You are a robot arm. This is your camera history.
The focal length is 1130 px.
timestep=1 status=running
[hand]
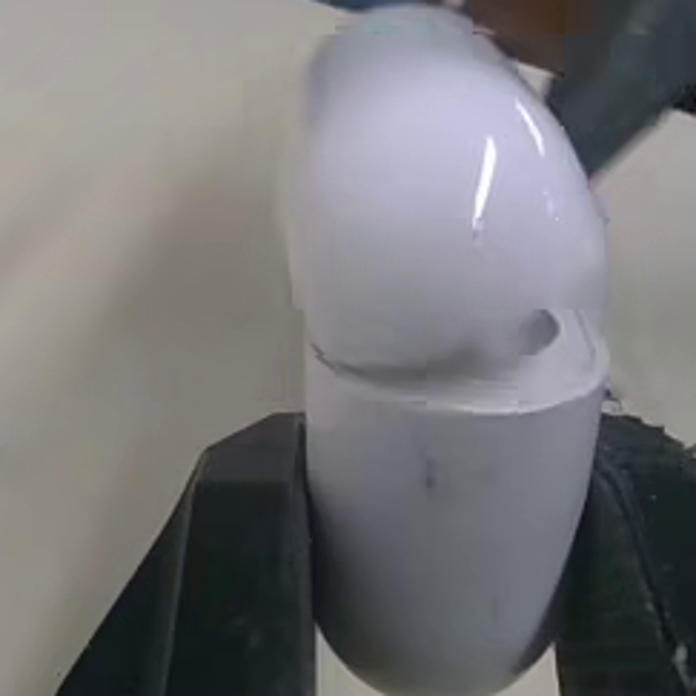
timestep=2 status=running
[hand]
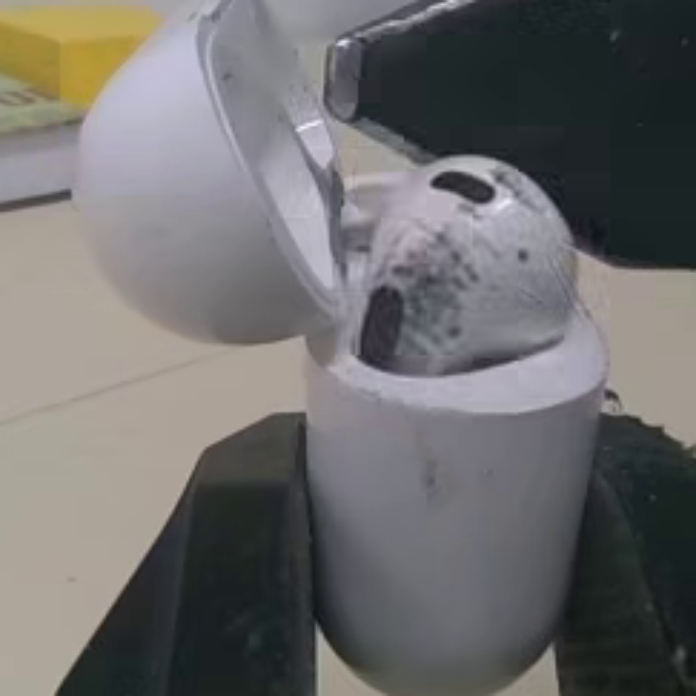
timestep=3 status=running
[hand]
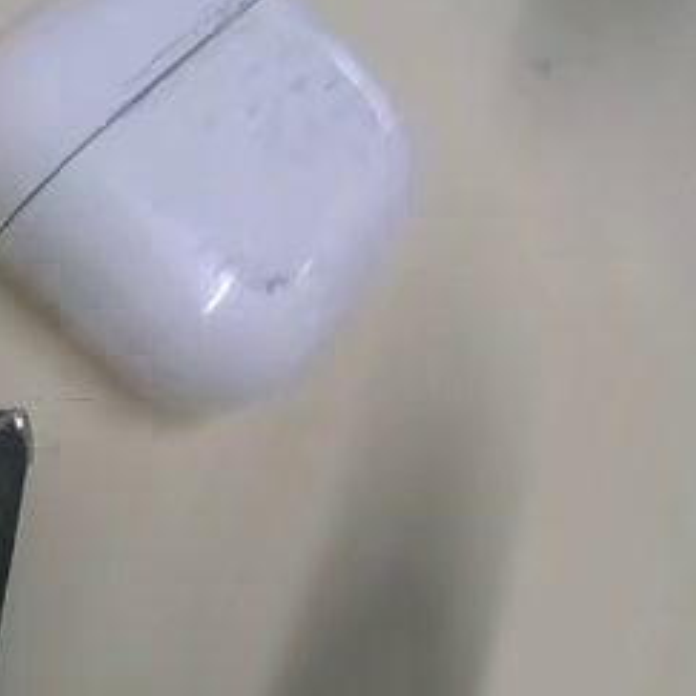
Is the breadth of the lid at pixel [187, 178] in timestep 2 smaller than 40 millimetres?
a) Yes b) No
a) Yes
